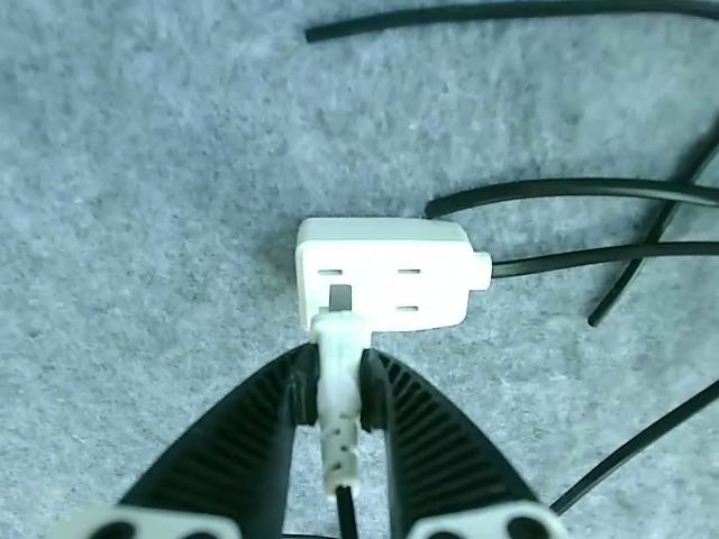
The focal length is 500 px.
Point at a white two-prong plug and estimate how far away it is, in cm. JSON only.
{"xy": [338, 376], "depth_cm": 12.3}
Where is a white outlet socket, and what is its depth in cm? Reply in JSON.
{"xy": [388, 275], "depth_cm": 14.1}
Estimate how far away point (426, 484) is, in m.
0.085
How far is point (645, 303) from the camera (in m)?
0.165
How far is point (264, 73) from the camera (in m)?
0.139
